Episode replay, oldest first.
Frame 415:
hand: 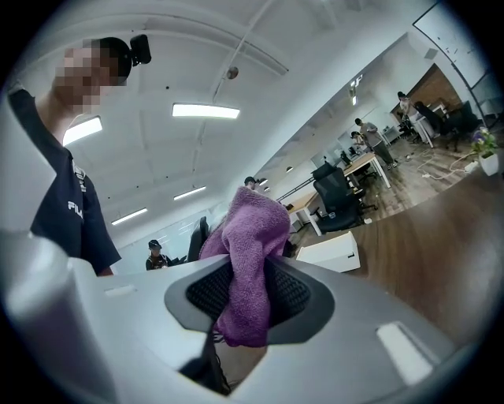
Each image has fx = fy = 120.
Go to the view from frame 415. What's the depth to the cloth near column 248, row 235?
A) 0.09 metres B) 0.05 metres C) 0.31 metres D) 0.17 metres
A
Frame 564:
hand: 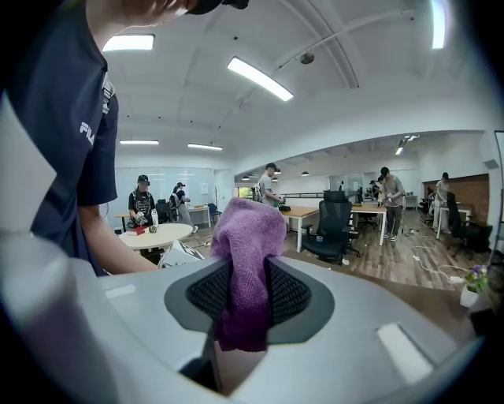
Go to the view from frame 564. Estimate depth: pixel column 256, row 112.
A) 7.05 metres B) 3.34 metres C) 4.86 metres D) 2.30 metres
B
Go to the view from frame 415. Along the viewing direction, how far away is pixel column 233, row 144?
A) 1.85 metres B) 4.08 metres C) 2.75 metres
B
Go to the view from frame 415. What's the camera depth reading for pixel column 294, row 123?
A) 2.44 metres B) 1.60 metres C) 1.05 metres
A
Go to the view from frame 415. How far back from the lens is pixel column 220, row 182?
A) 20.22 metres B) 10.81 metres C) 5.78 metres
C
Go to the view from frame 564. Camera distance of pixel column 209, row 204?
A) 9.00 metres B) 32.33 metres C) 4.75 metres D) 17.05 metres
C
